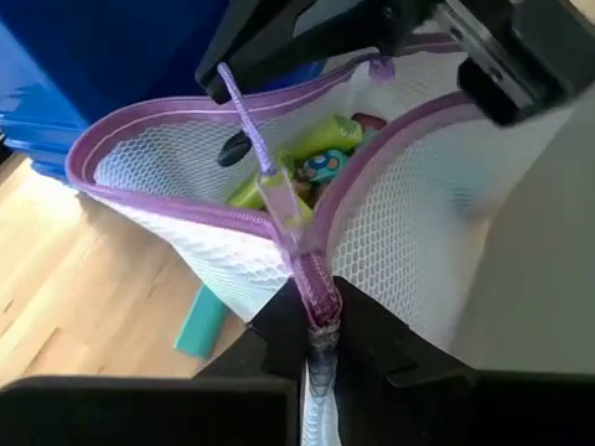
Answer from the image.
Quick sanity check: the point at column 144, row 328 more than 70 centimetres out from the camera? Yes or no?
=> no
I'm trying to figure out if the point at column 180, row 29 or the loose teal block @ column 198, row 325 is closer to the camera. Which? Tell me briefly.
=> The point at column 180, row 29, it seems.
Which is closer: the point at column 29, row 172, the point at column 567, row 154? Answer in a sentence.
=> The closer one is the point at column 567, row 154.
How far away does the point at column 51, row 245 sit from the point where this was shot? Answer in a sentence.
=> It's about 36.8 centimetres away.
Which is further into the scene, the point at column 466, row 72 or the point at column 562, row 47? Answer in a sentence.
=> My answer is the point at column 466, row 72.
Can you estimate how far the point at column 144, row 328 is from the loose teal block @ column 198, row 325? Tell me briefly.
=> Somewhere around 5.3 centimetres.
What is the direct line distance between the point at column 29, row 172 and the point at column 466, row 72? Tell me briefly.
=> 46.2 centimetres
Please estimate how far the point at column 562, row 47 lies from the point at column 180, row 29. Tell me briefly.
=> Roughly 19.7 centimetres.
